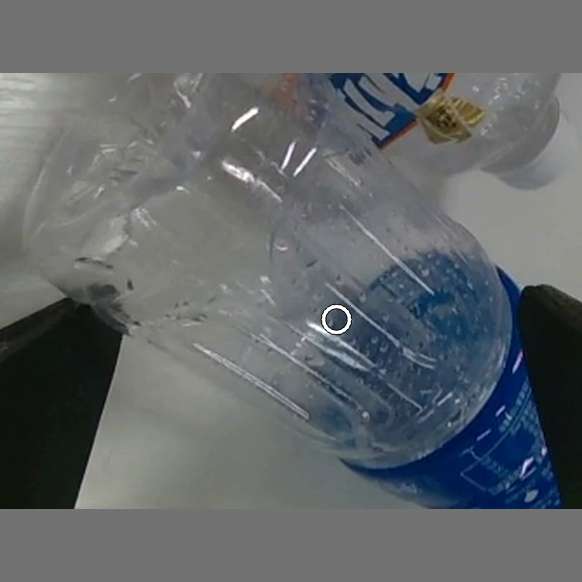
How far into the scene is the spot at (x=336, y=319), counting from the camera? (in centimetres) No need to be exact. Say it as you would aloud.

Fourteen centimetres.

